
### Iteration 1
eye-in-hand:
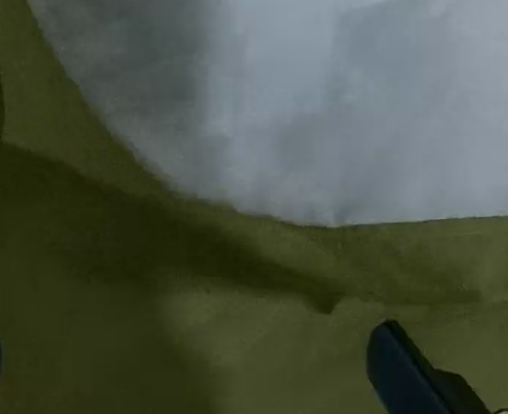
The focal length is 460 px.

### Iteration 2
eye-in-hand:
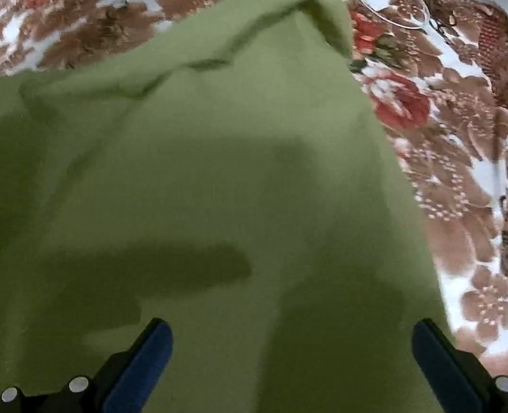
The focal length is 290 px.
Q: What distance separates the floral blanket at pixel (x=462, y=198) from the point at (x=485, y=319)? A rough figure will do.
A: 145 millimetres.
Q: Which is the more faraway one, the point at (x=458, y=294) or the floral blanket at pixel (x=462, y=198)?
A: The floral blanket at pixel (x=462, y=198).
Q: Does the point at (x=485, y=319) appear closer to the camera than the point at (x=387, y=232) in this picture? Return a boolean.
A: False
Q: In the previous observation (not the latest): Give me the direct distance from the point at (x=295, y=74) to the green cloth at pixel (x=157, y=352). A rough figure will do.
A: 102 millimetres.
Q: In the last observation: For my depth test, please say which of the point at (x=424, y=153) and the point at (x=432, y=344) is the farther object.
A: The point at (x=424, y=153).
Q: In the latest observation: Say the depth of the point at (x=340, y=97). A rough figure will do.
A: 202 millimetres.
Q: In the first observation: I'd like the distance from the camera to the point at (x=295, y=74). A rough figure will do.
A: 151 millimetres.
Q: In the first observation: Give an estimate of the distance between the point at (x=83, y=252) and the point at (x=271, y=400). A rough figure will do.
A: 77 millimetres.
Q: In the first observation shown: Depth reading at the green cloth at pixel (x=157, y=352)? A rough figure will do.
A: 135 millimetres.
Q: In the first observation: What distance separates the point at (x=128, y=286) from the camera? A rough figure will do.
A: 139 millimetres.
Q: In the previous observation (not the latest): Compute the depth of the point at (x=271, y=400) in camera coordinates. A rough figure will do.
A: 132 millimetres.
